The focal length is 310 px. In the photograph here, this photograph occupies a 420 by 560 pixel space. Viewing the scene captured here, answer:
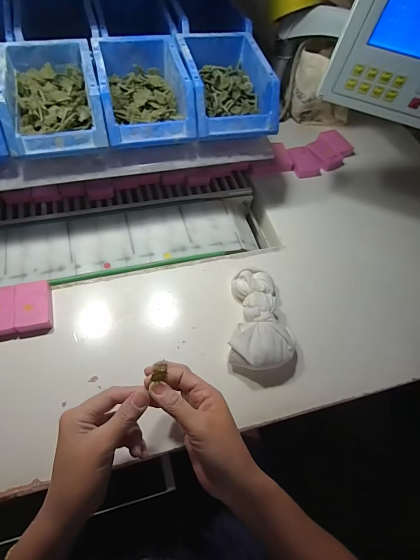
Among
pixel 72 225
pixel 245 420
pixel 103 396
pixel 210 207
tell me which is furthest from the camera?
pixel 210 207

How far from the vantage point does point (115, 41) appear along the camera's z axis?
1.558ft

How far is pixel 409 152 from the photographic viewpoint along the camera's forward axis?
74.8 cm

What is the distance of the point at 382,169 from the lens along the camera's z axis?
2.301ft

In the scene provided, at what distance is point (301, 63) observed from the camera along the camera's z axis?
65.6 cm

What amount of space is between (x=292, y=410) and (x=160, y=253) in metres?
0.296

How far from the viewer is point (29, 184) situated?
41.9 centimetres

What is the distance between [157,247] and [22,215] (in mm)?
239

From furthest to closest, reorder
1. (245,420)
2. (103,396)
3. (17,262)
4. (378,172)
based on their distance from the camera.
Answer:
(378,172), (17,262), (245,420), (103,396)

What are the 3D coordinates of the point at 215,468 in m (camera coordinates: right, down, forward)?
(0.004, 0.164, 0.265)

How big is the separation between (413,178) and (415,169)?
2.6cm

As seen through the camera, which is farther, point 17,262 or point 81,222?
point 81,222

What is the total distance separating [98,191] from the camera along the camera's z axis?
0.545 meters

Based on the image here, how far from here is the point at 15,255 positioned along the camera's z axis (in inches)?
18.28

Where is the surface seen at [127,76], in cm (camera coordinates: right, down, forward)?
(-13.0, -31.2, 49.2)

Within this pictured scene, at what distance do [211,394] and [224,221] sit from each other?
0.332 m

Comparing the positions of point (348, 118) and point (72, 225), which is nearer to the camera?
point (72, 225)

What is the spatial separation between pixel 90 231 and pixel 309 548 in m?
0.490

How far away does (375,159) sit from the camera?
716 mm

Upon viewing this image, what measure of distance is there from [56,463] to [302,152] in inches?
25.99

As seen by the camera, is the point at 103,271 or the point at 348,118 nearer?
the point at 103,271

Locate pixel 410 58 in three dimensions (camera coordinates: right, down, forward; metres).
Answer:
(0.247, -0.273, 0.421)

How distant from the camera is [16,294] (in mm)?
419
